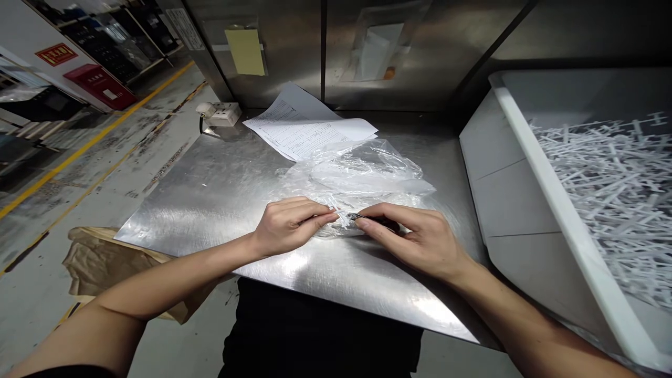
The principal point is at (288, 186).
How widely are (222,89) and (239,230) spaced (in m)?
0.485

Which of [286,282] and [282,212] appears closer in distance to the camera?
[282,212]

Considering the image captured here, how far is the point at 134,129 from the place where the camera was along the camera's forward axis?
188.9 cm

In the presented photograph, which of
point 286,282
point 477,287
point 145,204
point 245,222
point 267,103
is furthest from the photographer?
point 267,103

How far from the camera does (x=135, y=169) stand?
1630mm

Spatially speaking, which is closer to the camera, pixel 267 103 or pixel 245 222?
pixel 245 222

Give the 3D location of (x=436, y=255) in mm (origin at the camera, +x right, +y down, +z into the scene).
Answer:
(151, 94, 167)

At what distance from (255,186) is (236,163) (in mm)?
100

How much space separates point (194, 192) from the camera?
1.211 ft

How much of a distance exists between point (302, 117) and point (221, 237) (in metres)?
0.435

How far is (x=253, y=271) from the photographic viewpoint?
0.262 metres

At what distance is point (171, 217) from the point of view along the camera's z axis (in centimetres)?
33.7

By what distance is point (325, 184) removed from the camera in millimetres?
323

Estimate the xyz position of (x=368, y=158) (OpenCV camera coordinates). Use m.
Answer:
(0.161, -0.074, 0.330)

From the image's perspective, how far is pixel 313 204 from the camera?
0.698 feet

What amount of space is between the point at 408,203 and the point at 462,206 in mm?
90

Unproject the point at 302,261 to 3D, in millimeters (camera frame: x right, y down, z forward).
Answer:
(21, 157, 259)

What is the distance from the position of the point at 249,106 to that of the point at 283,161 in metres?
0.292

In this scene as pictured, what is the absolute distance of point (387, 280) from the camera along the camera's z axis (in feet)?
0.767

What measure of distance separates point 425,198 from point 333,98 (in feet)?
1.215

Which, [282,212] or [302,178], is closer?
[282,212]

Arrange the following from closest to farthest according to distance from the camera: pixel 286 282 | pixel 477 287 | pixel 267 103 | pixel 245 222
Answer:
pixel 477 287, pixel 286 282, pixel 245 222, pixel 267 103

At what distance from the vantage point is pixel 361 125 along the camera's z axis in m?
0.384
